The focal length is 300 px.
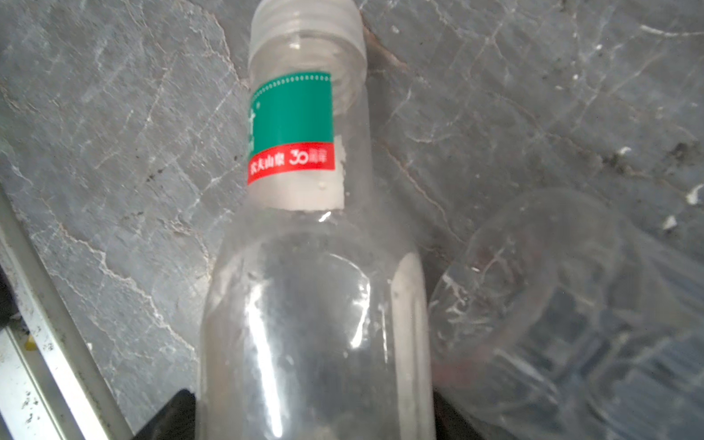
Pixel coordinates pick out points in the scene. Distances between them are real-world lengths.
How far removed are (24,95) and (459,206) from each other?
8.34 inches

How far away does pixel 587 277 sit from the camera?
130 mm

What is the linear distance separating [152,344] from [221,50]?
129mm

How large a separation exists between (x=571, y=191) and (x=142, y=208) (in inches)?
7.16

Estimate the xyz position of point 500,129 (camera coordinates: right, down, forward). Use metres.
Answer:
(0.060, -0.034, 0.135)

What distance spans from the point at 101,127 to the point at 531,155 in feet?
0.627

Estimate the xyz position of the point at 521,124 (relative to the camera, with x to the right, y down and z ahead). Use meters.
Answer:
(0.068, -0.036, 0.136)

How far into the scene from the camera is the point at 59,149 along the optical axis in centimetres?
12.6

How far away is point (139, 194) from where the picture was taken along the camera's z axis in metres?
0.125

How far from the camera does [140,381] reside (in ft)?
0.382

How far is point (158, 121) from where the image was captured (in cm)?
13.0

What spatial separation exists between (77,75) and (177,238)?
3.66 inches

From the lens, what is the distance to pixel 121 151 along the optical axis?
127mm

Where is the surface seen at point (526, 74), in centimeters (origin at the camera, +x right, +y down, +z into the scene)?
(7.0, -5.6, 13.9)

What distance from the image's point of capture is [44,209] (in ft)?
0.402

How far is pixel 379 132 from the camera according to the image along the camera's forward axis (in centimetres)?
13.3

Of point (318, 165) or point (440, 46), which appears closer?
point (318, 165)

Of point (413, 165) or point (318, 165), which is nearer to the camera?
point (318, 165)

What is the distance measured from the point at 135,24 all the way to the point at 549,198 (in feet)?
0.655

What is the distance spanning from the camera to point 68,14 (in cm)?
13.4
